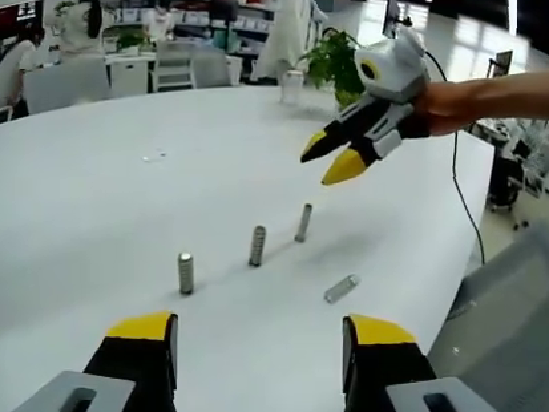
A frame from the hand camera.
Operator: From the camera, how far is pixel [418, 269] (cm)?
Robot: Approximately 37.7 centimetres.
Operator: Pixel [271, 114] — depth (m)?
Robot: Pixel [271, 114] sits about 0.930 metres away.
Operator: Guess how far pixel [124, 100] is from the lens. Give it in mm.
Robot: Looks like 909 millimetres.
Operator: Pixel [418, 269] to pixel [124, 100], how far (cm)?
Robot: Best guess: 107.2 centimetres.
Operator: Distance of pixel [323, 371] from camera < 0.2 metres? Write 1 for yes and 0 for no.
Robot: 0
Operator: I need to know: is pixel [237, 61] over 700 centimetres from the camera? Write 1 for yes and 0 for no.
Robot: 0
